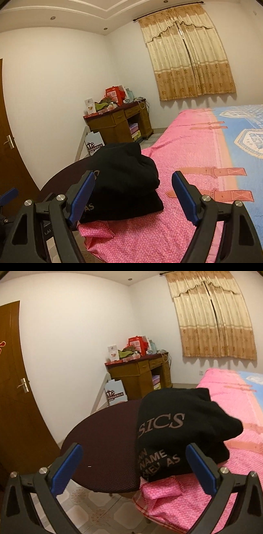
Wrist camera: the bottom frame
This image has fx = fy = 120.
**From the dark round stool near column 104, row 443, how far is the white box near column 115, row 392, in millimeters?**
1370

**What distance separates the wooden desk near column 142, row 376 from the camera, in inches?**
61

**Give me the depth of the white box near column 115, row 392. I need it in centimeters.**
170

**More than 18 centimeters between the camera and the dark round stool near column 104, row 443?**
Yes.

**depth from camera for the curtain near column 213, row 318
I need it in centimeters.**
131

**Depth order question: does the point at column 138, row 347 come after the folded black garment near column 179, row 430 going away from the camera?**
Yes.

